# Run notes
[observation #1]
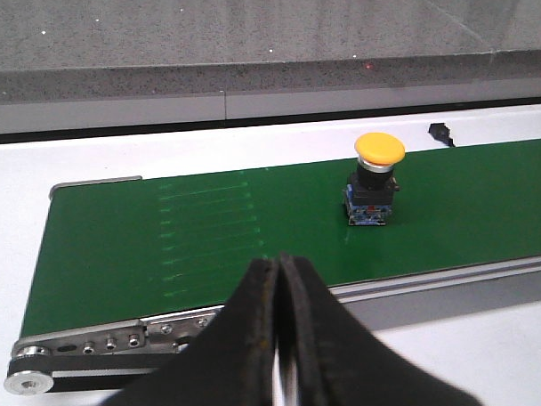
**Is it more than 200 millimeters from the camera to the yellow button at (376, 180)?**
yes

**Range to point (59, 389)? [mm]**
295 millimeters

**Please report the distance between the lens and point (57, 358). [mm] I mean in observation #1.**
282 millimeters

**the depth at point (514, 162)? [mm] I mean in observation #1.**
437 millimeters

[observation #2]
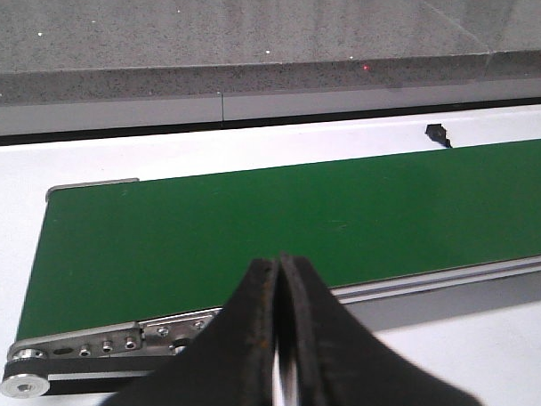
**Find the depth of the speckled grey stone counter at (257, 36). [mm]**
599 millimeters

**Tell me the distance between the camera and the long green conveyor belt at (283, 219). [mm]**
379 millimeters

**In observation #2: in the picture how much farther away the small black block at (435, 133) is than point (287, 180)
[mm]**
183 millimeters

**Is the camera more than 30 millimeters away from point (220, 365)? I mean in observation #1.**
yes

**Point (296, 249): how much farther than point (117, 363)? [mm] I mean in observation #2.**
61 millimeters

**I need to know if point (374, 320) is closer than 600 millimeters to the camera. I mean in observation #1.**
yes

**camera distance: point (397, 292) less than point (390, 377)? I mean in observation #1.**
no

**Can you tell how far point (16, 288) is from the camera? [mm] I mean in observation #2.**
398 millimeters

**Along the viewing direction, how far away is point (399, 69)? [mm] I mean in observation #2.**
594 millimeters

